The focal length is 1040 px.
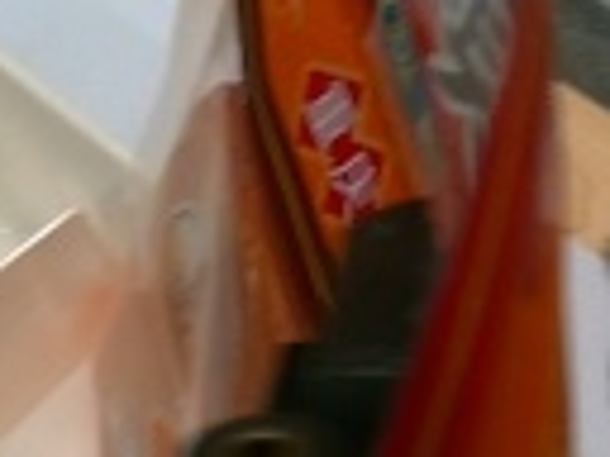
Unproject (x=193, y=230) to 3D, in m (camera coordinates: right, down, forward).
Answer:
(-0.017, 0.000, 0.170)

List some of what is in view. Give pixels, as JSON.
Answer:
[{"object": "packet", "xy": [498, 268]}]

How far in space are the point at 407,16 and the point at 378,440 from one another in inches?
1.61

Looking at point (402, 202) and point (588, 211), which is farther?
point (588, 211)

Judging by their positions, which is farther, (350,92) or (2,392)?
(2,392)

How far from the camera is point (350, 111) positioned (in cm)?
11.0

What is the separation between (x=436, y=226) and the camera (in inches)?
3.71

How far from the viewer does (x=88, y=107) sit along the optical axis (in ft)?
1.222

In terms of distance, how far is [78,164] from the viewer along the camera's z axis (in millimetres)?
271

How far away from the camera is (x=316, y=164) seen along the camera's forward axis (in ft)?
0.408

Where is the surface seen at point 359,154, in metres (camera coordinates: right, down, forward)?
(0.006, -0.008, 0.109)

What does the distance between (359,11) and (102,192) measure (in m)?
0.171

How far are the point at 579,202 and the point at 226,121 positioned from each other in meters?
0.225

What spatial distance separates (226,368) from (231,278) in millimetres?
15

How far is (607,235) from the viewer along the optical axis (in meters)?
0.340

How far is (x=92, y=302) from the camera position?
0.976ft

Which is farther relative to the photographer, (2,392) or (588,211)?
(588,211)

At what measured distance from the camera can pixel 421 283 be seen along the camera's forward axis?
88mm
